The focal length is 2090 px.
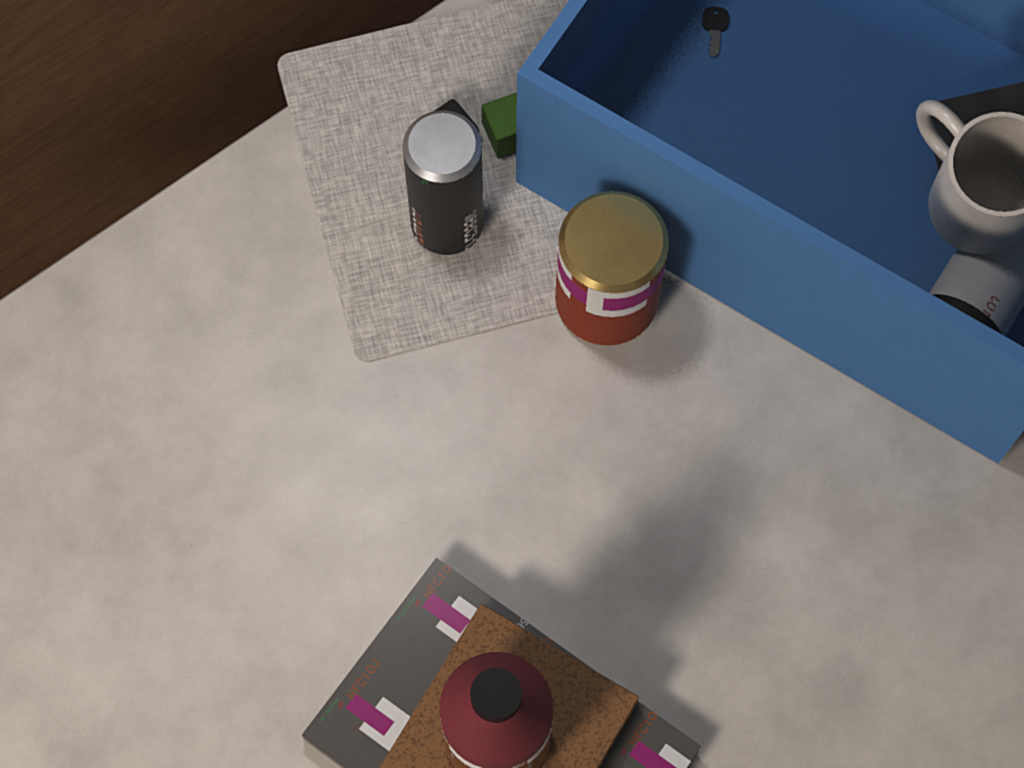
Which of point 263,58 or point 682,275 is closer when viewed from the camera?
point 682,275

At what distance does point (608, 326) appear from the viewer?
1451 millimetres

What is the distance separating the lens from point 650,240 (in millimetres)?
1400

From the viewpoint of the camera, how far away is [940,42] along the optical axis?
1569 mm

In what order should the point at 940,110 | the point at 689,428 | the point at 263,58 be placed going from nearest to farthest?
the point at 940,110, the point at 689,428, the point at 263,58

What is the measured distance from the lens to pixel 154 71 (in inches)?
84.22

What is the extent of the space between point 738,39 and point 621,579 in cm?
42.4

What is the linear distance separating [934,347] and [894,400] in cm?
11.8

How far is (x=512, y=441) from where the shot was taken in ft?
4.826

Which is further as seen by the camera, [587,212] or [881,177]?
[881,177]

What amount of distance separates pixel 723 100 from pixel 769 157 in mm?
57

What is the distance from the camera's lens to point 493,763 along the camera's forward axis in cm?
124.5

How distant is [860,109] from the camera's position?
155.1 cm

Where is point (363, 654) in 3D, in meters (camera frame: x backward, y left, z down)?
(-1.402, 0.099, 0.181)

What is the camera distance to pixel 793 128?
5.070 ft

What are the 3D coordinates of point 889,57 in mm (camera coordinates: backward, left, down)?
(-1565, -282, -244)

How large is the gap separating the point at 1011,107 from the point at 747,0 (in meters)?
0.217

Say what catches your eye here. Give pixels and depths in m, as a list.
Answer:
- bottle (496,713): 1.208 m
- key (715,27): 1.569 m
